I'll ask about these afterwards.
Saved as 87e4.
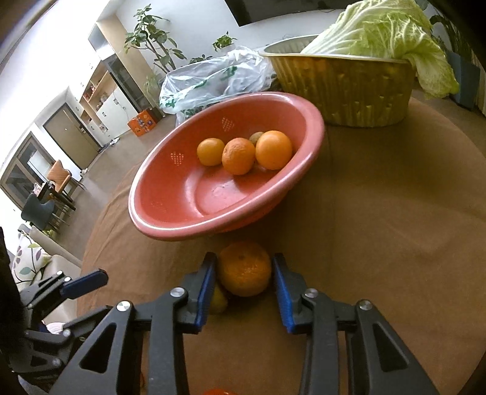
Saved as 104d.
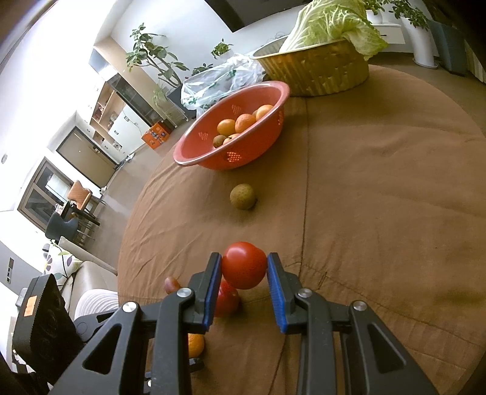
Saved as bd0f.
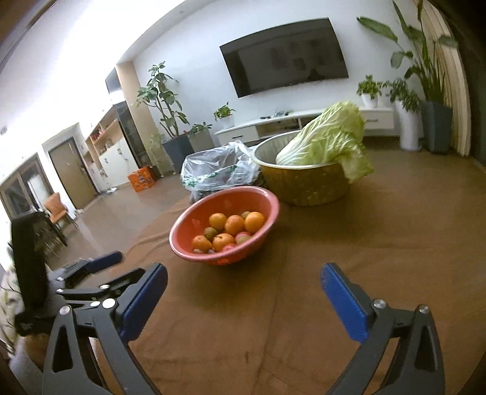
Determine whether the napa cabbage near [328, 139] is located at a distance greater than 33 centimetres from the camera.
No
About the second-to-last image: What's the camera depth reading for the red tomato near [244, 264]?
11.1 centimetres.
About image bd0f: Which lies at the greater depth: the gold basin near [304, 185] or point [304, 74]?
Probably point [304, 74].
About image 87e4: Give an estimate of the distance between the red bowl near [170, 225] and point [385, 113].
Straight line: 24.8 centimetres.
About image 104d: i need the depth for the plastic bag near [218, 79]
That's 29.1 centimetres.
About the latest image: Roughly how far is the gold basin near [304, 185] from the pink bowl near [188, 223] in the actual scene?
Approximately 23.3 centimetres.
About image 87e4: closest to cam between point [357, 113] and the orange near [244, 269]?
Looks like the orange near [244, 269].
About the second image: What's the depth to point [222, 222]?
Depth: 20.8 centimetres.
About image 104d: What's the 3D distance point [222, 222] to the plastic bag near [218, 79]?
Somewhere around 27.8 centimetres.
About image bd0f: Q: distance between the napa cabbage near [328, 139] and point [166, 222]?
About 43.4 centimetres apart.
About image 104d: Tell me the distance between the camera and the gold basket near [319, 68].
Estimated at 20.3 centimetres.
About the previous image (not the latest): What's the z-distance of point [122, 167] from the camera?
Somewhere near 402.3 centimetres.
